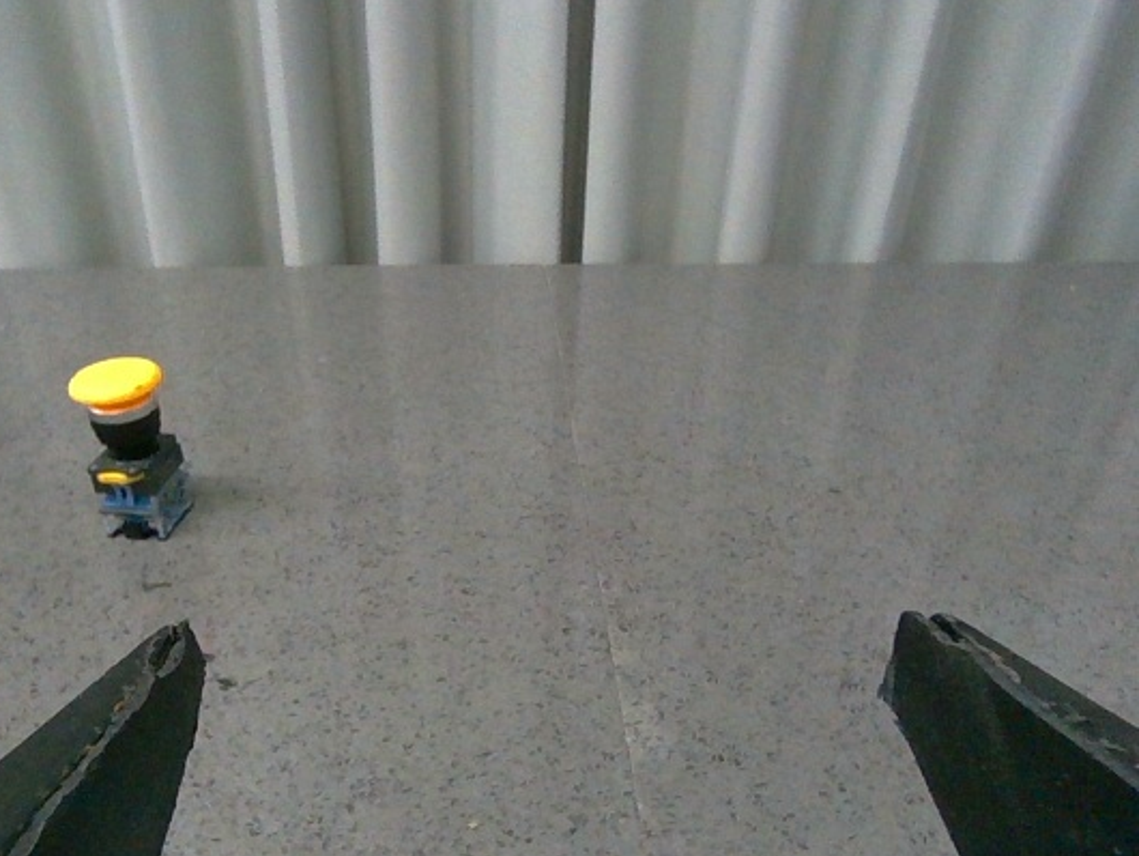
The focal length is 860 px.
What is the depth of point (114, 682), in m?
0.084
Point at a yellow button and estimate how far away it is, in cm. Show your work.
Position in the image: (119, 383)
Edges: (70, 390), (161, 377)
Size in pixels = sqrt((161 - 70)^2 + (390 - 377)^2) = 92 px
Physical size: about 3.7 cm
Distance = focal length * physical size / size in pixels = 860 * 3.7 / 92 = 34.6 cm
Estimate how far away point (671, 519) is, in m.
0.398
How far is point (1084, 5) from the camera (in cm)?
63.7
